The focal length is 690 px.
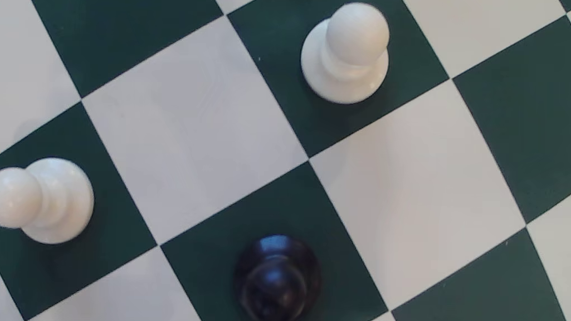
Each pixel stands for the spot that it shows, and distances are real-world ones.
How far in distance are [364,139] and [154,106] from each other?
0.153ft

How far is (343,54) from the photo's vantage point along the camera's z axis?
124 mm

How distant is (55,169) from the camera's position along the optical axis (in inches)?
5.61

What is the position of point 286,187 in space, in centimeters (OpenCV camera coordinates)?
(0.0, 0.6, 14.9)

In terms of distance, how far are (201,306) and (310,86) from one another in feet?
0.18

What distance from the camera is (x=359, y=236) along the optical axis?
0.489ft

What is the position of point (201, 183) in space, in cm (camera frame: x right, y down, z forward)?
(-1.8, 0.5, 14.9)

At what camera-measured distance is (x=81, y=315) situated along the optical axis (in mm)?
147

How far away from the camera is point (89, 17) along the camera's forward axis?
0.496ft

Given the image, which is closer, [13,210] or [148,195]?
[13,210]

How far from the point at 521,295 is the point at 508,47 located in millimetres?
58

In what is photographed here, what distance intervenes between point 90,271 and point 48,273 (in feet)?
0.03

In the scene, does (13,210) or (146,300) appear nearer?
(13,210)

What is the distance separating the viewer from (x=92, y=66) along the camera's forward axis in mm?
151

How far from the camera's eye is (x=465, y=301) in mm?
148

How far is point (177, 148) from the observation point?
0.15 m

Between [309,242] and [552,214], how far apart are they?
0.06 meters

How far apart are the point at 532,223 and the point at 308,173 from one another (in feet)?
0.18

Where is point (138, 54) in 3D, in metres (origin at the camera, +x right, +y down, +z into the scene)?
(-0.032, -0.024, 0.151)

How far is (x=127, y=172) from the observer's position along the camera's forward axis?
0.15 meters
